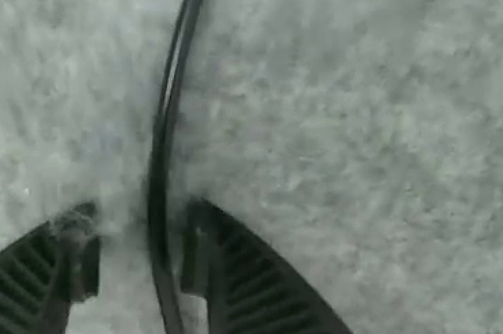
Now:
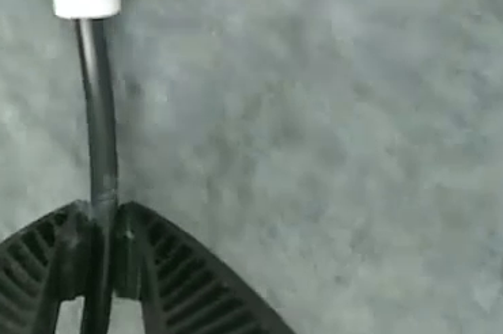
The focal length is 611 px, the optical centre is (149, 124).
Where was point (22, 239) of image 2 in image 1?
on the gripper
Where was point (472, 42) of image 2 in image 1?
out of view
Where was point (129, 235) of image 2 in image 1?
on the gripper
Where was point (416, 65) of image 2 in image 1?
out of view
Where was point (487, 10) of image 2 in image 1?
out of view
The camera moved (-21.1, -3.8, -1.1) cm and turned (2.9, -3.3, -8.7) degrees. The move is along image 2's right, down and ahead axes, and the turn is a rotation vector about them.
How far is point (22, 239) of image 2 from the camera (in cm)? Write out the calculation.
In image 1: it moves with the camera, so can't triangulate
Estimated depth: about 11.1 cm
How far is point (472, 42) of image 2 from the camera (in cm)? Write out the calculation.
In image 1: out of view, so can't triangulate
Estimated depth: about 11.5 cm
